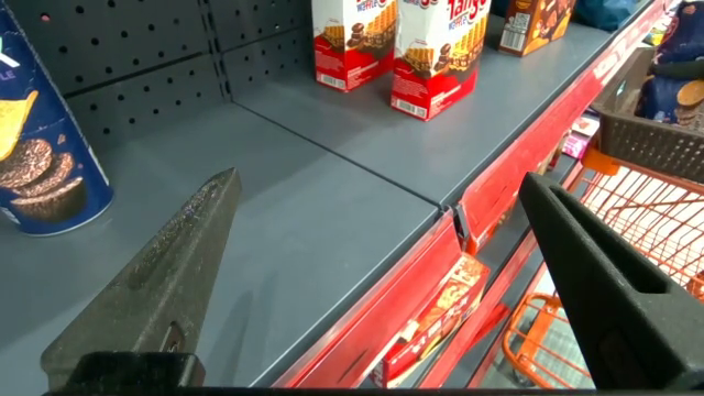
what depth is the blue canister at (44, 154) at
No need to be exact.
25 centimeters

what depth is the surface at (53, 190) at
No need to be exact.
26 centimeters

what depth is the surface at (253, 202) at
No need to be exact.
31 centimeters

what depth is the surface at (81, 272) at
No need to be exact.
25 centimeters

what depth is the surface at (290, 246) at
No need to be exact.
27 centimeters

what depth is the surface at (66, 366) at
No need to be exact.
6 centimeters

